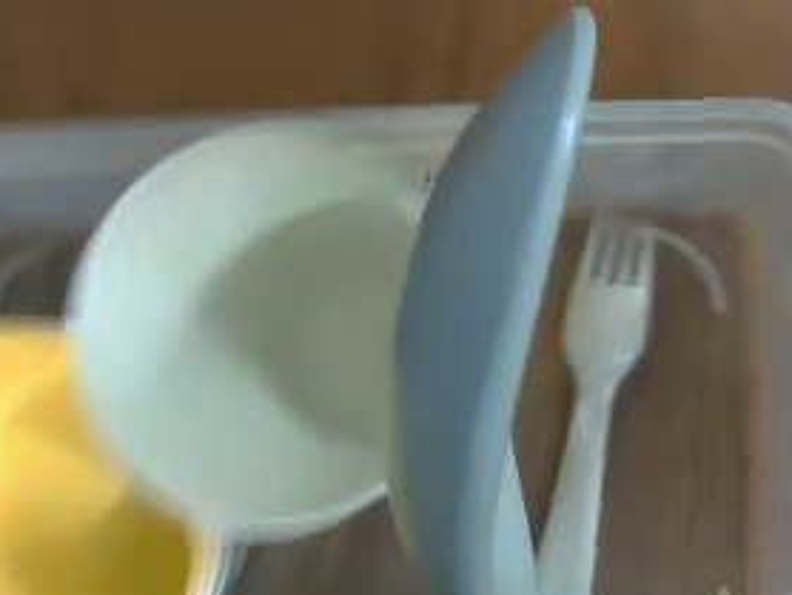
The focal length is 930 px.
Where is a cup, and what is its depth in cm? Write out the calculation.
Position in the image: (240, 274)
Endpoints: (207, 531), (265, 122)
Size in pixels = √((265 − 207)² + (531 − 122)²) = 413 px
Actual size ≈ 8.5 cm
Distance from the camera = focal length × actual size / size in pixels = 930 × 8.5 / 413 = 19.1 cm
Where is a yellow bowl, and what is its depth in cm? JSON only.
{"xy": [24, 587], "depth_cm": 31.3}
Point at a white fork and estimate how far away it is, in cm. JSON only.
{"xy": [613, 286], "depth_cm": 30.7}
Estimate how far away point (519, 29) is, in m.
0.312
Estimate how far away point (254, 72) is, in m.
0.327
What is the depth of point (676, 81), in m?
0.304
